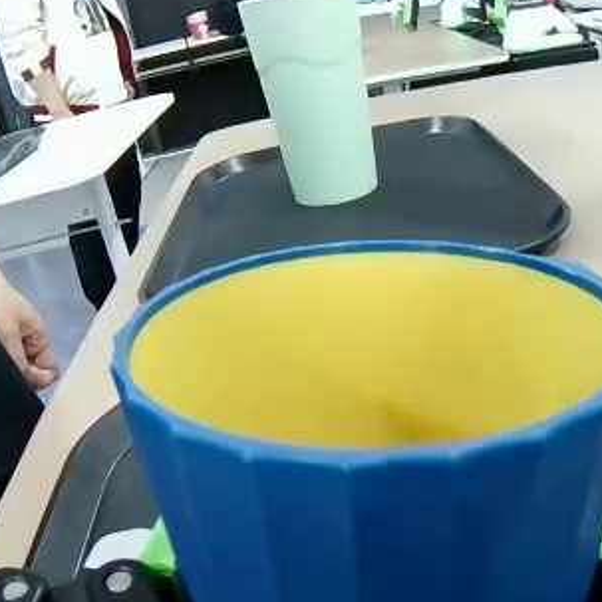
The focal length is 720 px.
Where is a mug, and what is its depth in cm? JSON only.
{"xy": [388, 475], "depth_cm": 6.9}
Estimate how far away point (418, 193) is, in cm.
52.0
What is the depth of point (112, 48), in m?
1.920
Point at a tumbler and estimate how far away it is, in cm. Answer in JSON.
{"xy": [310, 92], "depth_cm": 49.2}
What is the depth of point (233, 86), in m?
4.173
